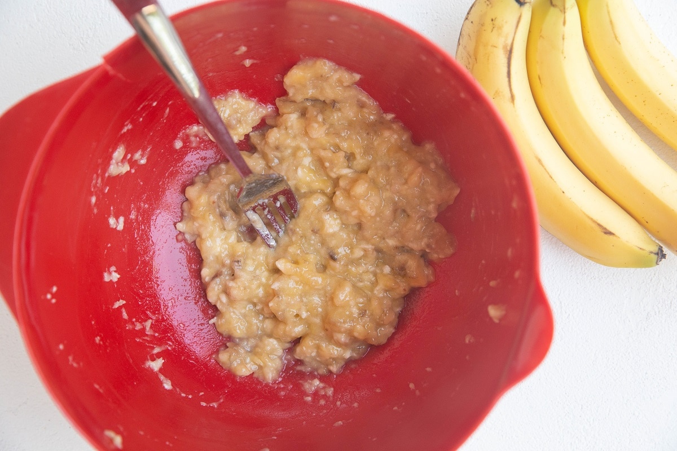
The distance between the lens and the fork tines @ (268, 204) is 301 millimeters.
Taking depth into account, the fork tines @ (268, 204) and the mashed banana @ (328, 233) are 33 millimeters apart.
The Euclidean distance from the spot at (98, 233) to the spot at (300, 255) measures 99 millimeters.
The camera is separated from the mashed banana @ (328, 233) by 305 millimeters.
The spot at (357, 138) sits 306 millimeters from the camera.
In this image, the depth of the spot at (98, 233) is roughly 293 millimeters.
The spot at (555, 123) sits 301 millimeters from the camera.
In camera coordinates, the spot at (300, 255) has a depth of 310 millimeters.
